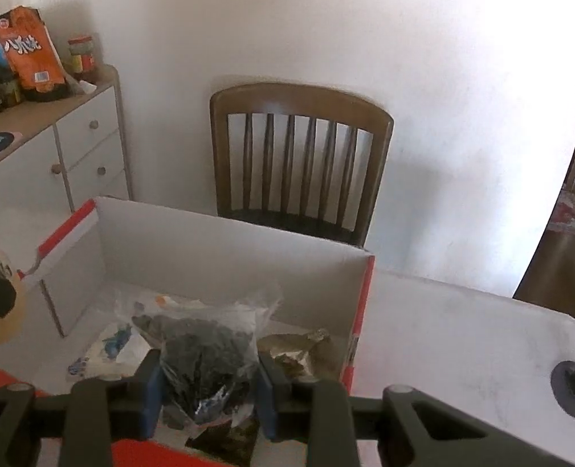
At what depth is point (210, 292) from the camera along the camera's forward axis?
0.422 m

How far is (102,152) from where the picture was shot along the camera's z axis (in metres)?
1.047

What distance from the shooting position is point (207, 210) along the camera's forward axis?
127.9 centimetres

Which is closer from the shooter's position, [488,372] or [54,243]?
[54,243]

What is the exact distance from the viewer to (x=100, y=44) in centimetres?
100.1

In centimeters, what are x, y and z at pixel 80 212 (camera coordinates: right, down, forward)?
(-19.9, -2.3, 37.5)

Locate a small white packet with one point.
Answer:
(106, 356)

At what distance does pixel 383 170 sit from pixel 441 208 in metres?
0.249

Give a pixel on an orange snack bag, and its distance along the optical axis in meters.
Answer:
(29,48), 0.801 meters

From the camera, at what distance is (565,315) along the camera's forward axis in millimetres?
467

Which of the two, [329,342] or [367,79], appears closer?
[329,342]

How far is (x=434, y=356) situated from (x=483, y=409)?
7.8 cm

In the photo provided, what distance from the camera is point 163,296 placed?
436mm

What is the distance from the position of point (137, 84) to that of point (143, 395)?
113.9cm

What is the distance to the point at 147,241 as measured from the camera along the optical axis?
1.323 feet

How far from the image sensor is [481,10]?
83.3 centimetres

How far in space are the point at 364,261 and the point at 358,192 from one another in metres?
0.770

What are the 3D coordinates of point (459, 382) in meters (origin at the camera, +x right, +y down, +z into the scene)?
(0.175, 0.142, 0.380)

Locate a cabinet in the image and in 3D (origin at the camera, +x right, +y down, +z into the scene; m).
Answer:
[84, 156], at (-0.495, -0.198, 0.953)

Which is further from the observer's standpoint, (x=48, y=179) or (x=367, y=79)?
(x=367, y=79)
